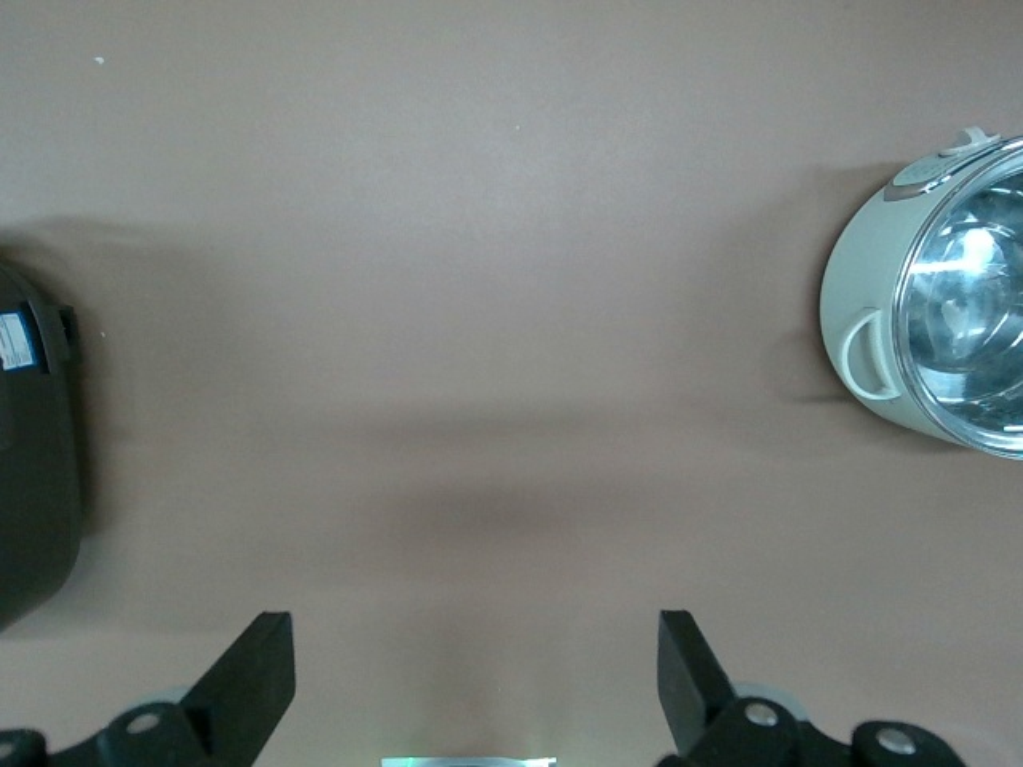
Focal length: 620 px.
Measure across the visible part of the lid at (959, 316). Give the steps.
Real size ~ 18.8 cm
Endpoints: (959, 189), (959, 440)
Size in the image = 440 - 189 = 251 px
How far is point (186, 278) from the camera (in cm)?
58.1
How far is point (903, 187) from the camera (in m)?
0.492
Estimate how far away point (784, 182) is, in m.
0.566
